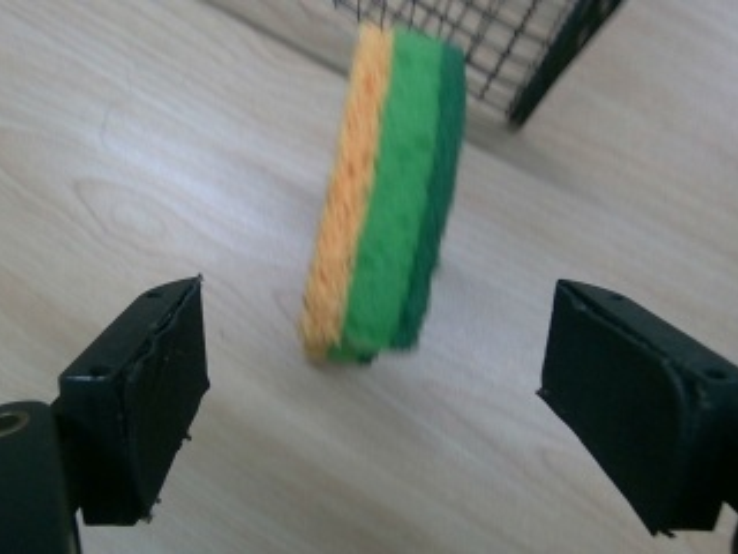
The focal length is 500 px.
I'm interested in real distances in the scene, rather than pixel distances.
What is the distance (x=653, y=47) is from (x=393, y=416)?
0.20 meters

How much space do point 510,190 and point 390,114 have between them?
0.344ft

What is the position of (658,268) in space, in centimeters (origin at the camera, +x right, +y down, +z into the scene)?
(11.8, -0.3, 21.4)

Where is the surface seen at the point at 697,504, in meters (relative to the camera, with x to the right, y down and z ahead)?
(0.045, 0.031, 0.072)

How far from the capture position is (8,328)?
0.616 feet

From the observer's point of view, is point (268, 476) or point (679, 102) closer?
point (268, 476)

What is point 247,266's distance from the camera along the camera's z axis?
0.20m

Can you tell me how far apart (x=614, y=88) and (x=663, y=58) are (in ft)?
0.09

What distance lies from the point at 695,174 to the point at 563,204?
6.0cm

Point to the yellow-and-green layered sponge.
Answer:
[386, 195]

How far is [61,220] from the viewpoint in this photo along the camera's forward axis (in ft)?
0.65

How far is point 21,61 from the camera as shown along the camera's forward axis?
213mm

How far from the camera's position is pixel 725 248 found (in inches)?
8.59

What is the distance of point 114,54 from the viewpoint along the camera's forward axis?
217mm

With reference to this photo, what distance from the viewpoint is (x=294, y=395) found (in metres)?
0.19

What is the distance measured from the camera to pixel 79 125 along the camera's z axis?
0.21 metres

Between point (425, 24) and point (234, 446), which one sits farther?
point (425, 24)
